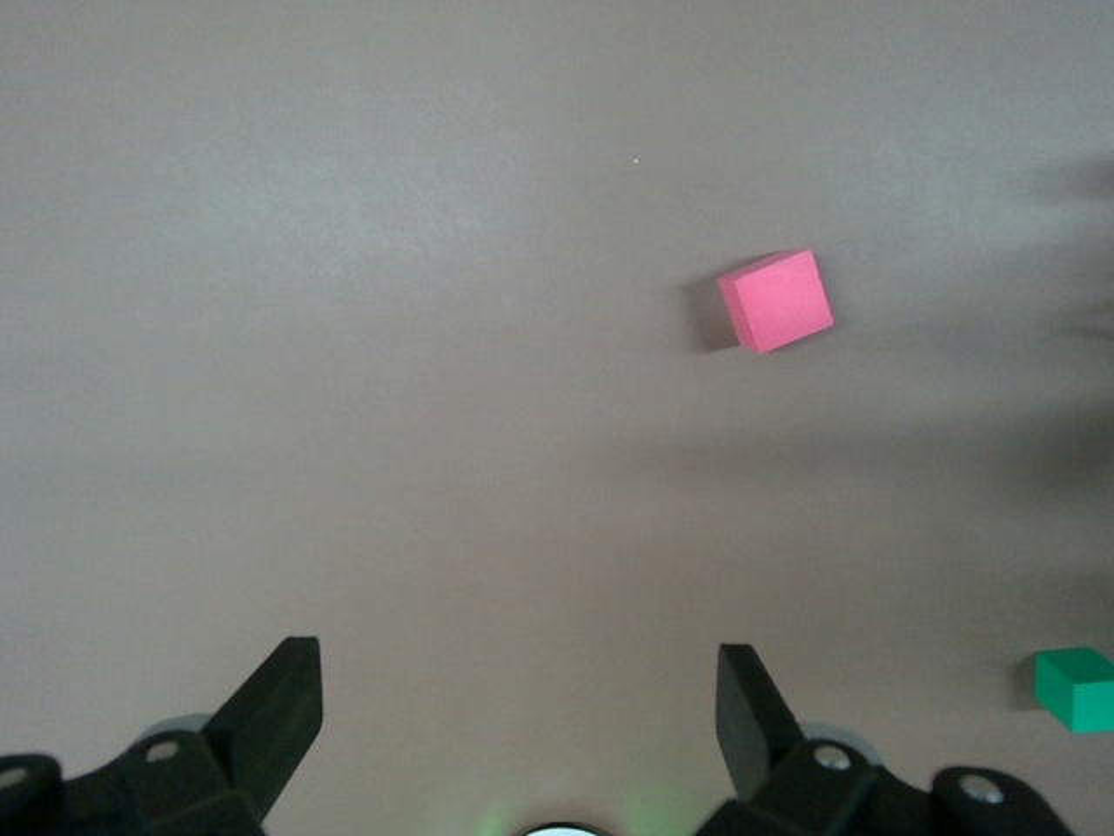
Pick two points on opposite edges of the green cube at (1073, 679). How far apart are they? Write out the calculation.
Real size: about 7.3 cm
Edge pixels: (1073, 648), (1073, 732)
Apparent size = 732 - 648 = 84 px
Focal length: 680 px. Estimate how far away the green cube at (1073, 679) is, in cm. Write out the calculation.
Depth = focal length * real size / apparent size = 680 * 7.3 / 84 = 59.1 cm
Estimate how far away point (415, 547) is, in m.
0.611
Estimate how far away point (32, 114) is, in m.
0.531
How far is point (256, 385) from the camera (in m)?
0.579
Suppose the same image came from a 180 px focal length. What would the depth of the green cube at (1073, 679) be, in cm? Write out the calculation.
Depth = focal length * real size / apparent size = 180 * 7.3 / 84 = 15.6 cm
